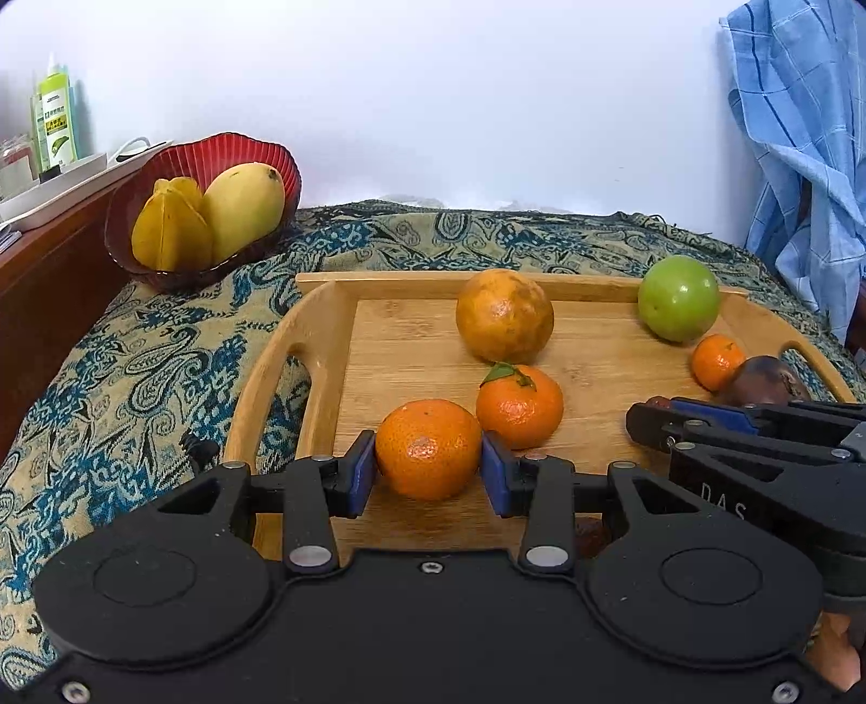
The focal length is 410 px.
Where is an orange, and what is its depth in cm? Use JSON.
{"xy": [428, 443], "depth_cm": 13.2}
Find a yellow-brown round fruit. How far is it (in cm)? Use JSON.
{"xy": [503, 311], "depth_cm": 19.7}
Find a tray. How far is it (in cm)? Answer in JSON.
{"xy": [374, 336], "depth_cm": 24.4}
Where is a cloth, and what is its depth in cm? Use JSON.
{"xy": [163, 365], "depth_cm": 22.9}
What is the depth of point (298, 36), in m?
0.412
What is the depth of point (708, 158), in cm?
51.9
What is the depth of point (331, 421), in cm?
18.8
